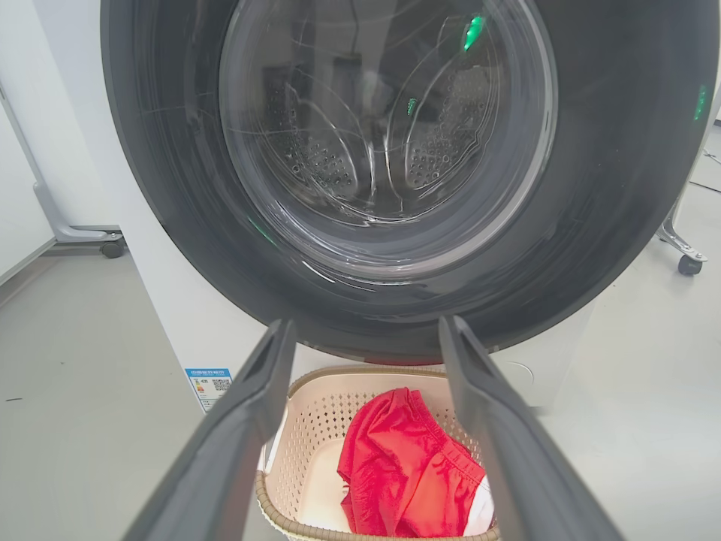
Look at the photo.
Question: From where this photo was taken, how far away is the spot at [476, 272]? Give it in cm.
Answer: 38.3 cm

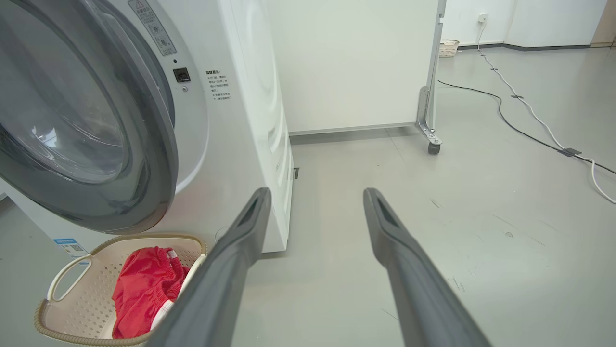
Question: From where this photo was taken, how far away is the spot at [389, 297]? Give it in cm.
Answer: 50.0 cm

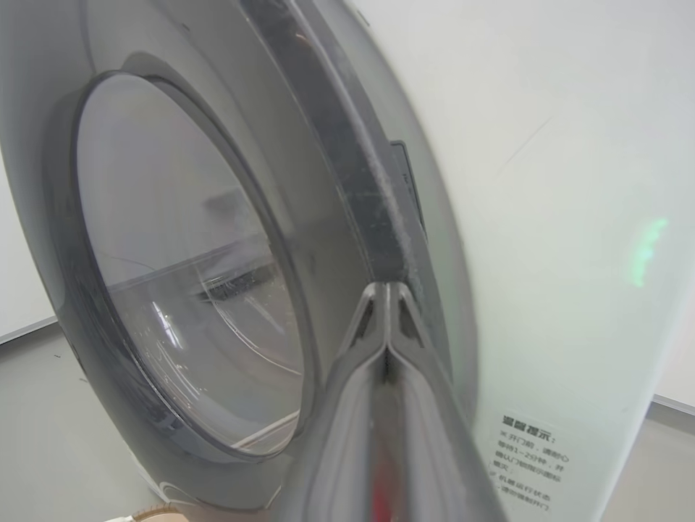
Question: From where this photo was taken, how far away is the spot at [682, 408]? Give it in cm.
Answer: 62.0 cm

